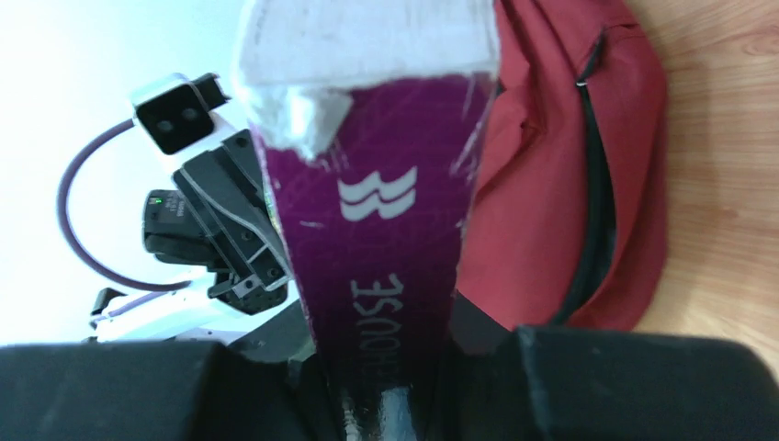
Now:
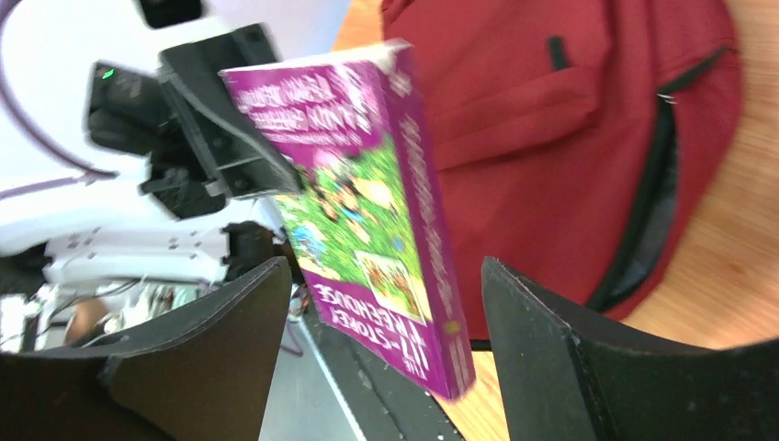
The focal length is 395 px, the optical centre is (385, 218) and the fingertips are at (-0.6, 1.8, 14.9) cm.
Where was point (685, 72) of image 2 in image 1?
[590, 58]
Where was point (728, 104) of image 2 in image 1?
[633, 67]
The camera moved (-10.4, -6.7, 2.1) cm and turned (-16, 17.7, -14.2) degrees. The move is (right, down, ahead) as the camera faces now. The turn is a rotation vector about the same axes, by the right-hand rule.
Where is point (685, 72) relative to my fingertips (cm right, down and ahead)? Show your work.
In image 1: (590, 58)
Lens distortion: small
Corrected for the turn = (590, 58) rotated by (16, -17.7, 14.2) degrees = (516, -13)
Parallax in x = 516 − 685 = -169 px
Pixels from centre = 516 − 385 = 131 px
Depth = (focal length × move right − pixels from centre × move ahead) / parallax = (395 × (-10.4) − 131 × 2.1) / (-169) = (-4108 − 275.1) / (-169) = -4383.1 / (-169) = 25.9 cm
Right of the camera ≈ 20.0 cm
Down from the camera ≈ -9.7 cm
From the fingertips = (right, down, depth) − fingertips = (20.0, -9.7, 25.9) − (-0.6, 1.8, 14.9) = (20.6, -11.5, 11.0) cm
Between the fingers? no
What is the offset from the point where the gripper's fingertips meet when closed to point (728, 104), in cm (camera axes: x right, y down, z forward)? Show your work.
In image 1: (633, 67)
Lens distortion: small
Corrected for the turn = (633, 67) rotated by (16, -17.7, 14.2) degrees = (547, 12)
Parallax in x = 547 − 728 = -181 px
Pixels from centre = 547 − 385 = 162 px
Depth = (focal length × move right − pixels from centre × move ahead) / parallax = (395 × (-10.4) − 162 × 2.1) / (-181) = (-4108 − 340.2) / (-181) = -4448.2 / (-181) = 24.6 cm
Right of the camera ≈ 21.7 cm
Down from the camera ≈ -7.2 cm
From the fingertips = (right, down, depth) − fingertips = (21.7, -7.2, 24.6) − (-0.6, 1.8, 14.9) = (22.3, -9.0, 9.7) cm
Between the fingers? no
